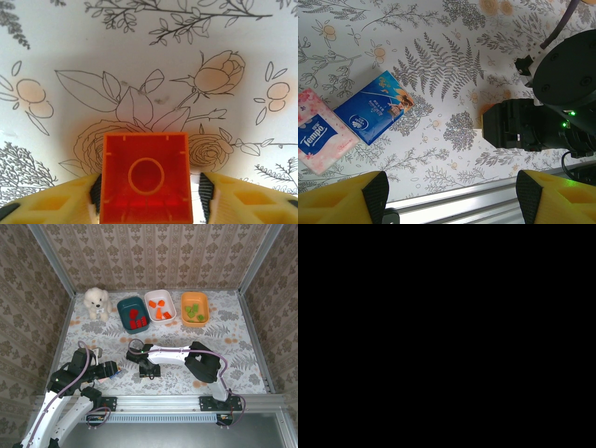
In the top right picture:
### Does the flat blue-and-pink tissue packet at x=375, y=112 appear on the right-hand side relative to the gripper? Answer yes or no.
no

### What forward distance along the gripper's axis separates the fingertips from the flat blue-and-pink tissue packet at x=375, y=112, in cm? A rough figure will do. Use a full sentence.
For the fingertips to be even with the flat blue-and-pink tissue packet at x=375, y=112, the arm must advance 11 cm.

